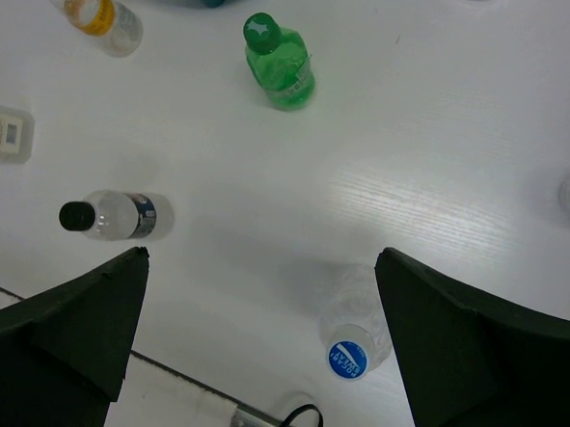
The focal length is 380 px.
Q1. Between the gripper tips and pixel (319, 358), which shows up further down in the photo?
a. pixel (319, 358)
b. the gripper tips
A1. a

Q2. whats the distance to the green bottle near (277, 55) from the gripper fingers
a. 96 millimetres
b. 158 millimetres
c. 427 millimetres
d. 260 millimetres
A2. d

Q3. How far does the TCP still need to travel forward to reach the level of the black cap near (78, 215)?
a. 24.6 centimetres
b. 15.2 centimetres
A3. b

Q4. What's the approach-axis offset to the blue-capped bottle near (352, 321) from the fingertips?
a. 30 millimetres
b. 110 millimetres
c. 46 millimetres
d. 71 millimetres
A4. a

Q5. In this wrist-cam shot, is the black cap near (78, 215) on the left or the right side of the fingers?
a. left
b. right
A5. a

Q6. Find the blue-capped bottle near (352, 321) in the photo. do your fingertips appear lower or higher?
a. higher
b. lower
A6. a

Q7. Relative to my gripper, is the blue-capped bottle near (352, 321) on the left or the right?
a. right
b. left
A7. a

